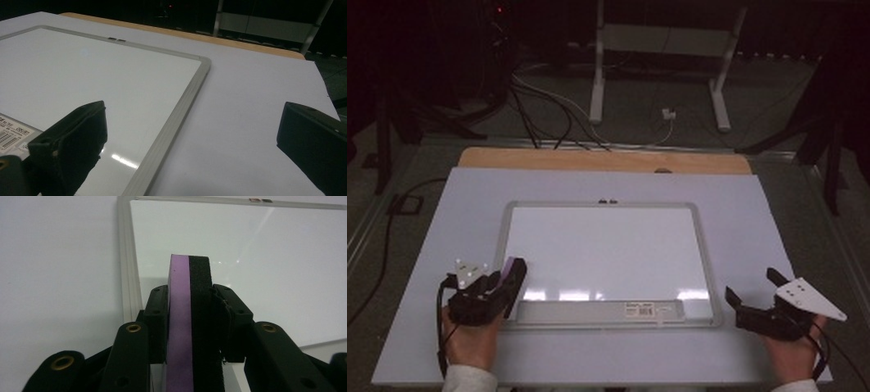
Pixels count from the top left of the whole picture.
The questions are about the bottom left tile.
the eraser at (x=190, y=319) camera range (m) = 0.093
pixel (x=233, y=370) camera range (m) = 0.130
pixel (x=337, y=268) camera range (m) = 0.239
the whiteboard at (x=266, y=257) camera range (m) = 0.227
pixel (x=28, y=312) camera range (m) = 0.150
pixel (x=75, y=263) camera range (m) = 0.186
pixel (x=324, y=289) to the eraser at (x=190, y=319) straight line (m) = 0.210
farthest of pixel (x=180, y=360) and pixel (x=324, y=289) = pixel (x=324, y=289)
